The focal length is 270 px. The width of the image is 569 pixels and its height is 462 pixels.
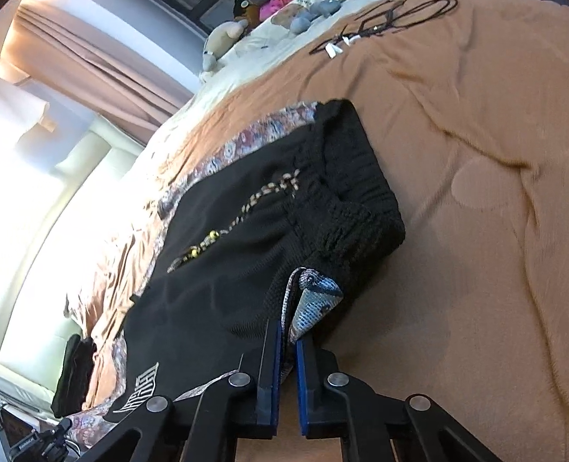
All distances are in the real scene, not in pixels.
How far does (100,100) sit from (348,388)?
5.583ft

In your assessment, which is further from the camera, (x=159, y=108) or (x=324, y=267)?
(x=159, y=108)

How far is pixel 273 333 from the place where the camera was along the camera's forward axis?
0.106 metres

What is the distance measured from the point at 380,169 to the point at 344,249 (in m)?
0.092

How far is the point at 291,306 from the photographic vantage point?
119 millimetres

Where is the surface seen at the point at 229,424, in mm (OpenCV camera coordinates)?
(-15, 50, 58)

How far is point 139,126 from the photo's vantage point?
4.325ft

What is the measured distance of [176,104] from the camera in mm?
1245

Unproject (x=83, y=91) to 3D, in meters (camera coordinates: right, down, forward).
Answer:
(-1.120, -0.820, 1.094)

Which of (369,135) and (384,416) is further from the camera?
(369,135)

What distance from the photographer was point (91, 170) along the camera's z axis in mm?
1247

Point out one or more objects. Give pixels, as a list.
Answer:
- ribbed black waistband (359, 208)
- beaded drawstring (214, 236)

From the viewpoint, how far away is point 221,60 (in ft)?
4.078

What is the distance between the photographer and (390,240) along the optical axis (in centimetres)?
13.8

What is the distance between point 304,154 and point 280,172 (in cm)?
3.0

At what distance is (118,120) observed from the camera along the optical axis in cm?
127.9

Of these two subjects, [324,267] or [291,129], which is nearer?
[324,267]

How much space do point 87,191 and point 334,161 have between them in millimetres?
1441
